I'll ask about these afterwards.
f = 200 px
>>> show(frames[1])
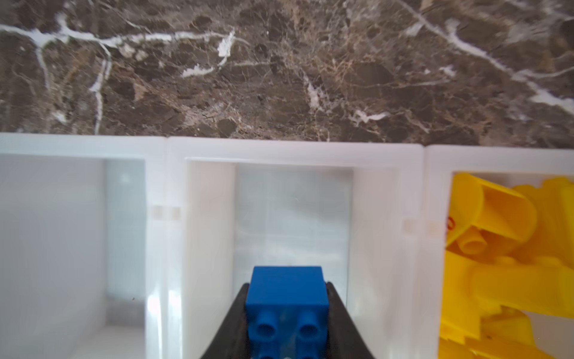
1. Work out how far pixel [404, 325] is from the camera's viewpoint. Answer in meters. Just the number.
0.093
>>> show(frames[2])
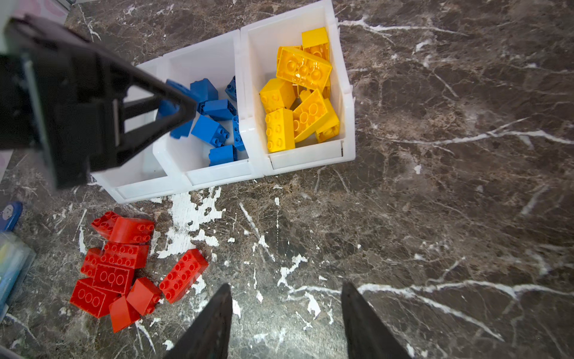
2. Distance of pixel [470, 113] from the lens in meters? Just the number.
0.259
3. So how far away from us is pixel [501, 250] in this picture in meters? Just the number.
0.224
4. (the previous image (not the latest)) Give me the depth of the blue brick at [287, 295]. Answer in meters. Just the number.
0.076
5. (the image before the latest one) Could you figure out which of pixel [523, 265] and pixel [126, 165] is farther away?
pixel [126, 165]
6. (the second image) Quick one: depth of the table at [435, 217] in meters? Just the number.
0.244
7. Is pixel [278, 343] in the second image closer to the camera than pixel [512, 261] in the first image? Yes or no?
No.
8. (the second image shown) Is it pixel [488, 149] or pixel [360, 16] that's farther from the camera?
pixel [360, 16]
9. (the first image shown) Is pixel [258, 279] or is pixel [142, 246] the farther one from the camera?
pixel [142, 246]
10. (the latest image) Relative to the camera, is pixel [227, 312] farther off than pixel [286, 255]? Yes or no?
No.
